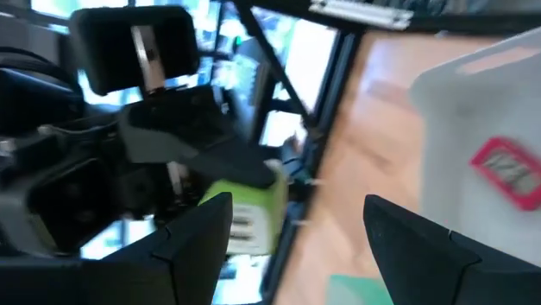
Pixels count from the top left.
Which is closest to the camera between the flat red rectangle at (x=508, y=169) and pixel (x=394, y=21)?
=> the flat red rectangle at (x=508, y=169)
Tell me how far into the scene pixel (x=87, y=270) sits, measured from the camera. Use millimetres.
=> approximately 35mm
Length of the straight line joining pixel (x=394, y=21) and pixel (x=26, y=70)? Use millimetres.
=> approximately 436mm
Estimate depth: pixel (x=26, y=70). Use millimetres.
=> approximately 211mm
